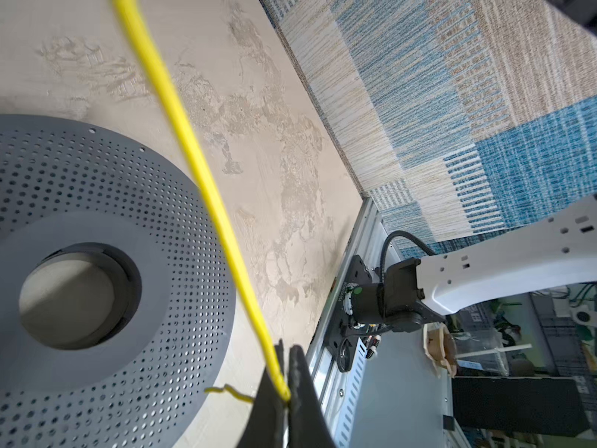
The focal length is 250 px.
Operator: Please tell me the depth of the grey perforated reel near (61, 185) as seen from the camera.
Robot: 5.5 in
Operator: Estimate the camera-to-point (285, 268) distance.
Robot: 14.3 in
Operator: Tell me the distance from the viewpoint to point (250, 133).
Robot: 14.8 in
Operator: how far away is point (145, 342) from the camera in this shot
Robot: 6.1 in
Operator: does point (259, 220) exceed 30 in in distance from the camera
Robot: no
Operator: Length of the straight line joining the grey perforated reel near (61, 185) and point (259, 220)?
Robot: 8.8 in
